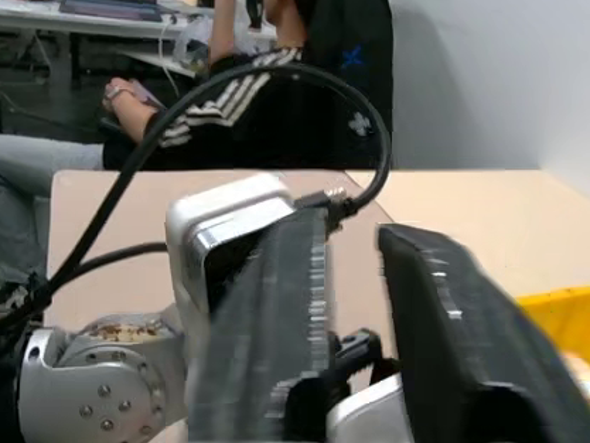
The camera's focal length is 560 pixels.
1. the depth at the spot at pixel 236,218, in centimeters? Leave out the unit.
19
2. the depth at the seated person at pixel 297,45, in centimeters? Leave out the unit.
117
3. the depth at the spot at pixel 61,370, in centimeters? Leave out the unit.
26
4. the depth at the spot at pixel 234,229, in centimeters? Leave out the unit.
19
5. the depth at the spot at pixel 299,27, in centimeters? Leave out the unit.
115
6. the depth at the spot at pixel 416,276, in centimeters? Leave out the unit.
8
